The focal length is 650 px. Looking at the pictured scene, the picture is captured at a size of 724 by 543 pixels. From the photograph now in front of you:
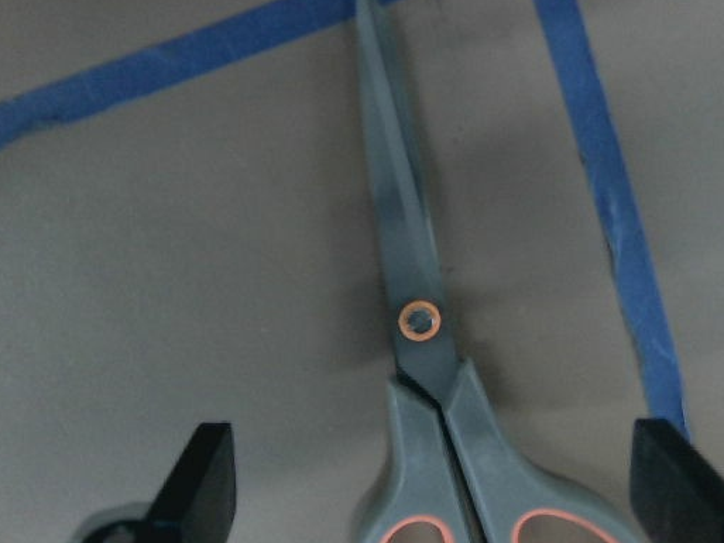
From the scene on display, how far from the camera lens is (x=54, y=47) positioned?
161 millimetres

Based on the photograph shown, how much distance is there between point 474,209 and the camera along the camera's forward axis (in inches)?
6.76

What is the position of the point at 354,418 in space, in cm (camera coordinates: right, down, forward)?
(-0.2, 4.1, 18.4)

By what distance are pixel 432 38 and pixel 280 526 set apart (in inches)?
5.58

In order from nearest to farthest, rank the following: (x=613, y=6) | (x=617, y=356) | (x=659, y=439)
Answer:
(x=659, y=439), (x=613, y=6), (x=617, y=356)

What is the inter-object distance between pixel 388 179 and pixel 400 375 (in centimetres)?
5.4

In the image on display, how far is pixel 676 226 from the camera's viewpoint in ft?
0.57

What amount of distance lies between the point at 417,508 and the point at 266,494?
43mm

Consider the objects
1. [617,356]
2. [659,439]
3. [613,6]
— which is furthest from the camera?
[617,356]

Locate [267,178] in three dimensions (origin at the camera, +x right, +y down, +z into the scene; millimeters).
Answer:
(-24, -24, 169)

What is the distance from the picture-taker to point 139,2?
159 millimetres

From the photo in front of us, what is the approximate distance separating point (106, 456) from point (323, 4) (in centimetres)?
13.5

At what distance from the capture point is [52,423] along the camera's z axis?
0.18 metres

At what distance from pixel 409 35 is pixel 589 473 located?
13.2cm

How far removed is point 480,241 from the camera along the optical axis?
0.570 feet

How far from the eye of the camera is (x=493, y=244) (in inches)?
6.85

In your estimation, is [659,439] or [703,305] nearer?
[659,439]

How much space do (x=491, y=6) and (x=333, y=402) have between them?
113 millimetres

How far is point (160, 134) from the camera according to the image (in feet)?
0.55

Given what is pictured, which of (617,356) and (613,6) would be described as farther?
(617,356)

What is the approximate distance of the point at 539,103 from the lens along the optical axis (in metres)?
0.17

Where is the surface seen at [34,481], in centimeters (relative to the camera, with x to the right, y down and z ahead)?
(-9.2, 5.9, 18.8)
